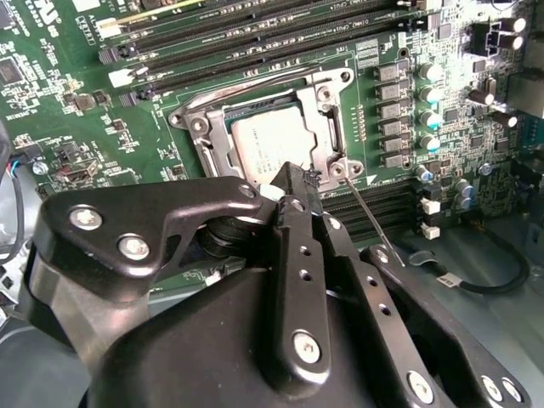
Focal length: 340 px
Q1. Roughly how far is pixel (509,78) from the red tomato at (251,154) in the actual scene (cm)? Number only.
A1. not in this picture

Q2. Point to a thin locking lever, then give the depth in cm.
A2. (367,210), 20.4 centimeters

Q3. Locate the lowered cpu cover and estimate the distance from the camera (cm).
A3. (327,127), 18.7 centimeters

